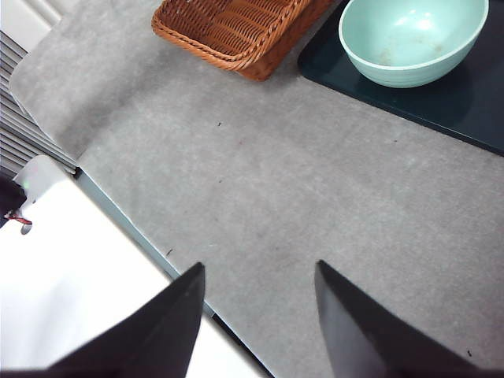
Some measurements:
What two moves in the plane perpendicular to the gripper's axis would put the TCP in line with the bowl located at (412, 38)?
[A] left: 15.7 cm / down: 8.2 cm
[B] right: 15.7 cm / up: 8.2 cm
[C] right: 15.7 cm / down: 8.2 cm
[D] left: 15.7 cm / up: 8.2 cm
B
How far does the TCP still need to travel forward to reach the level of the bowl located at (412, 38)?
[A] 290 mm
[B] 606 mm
A
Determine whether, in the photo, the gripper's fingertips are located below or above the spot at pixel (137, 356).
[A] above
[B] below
A
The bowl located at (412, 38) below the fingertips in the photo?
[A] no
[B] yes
A
